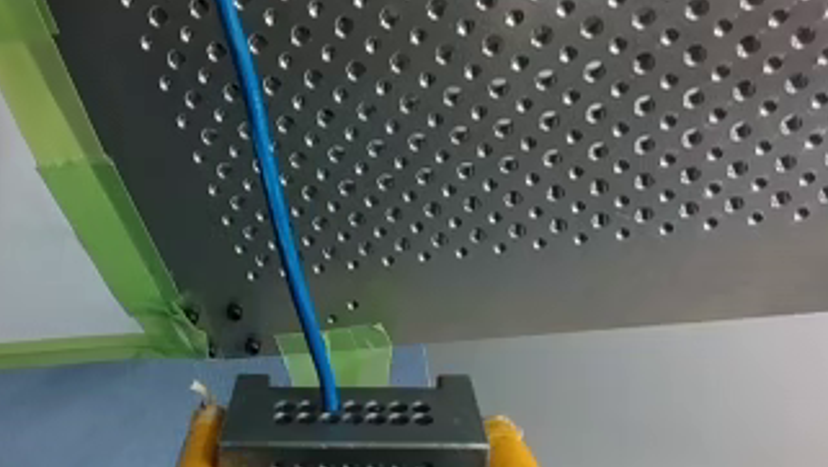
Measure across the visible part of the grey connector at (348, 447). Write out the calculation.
True span: about 4.0 cm
Edge pixels: (220, 447), (488, 447)
Apparent span = 488 - 220 = 268 px
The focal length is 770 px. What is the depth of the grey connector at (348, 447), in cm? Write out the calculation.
Distance from the camera = focal length * true span / apparent span = 770 * 4.0 / 268 = 11.5 cm
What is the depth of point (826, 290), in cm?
39.6
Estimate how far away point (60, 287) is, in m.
0.477
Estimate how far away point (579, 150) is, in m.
0.358
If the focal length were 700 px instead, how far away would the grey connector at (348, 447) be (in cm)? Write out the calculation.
Distance from the camera = focal length * true span / apparent span = 700 * 4.0 / 268 = 10.4 cm
